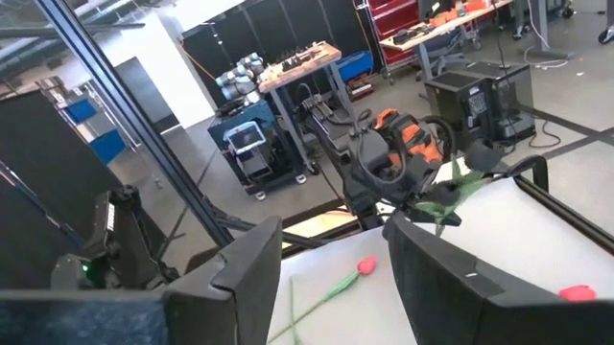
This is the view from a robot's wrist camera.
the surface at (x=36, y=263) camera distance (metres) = 1.893
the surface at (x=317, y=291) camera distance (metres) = 0.730
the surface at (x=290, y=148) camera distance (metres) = 3.052
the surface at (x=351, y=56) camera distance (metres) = 4.251
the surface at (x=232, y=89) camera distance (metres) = 2.670
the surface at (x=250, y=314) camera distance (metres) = 0.067
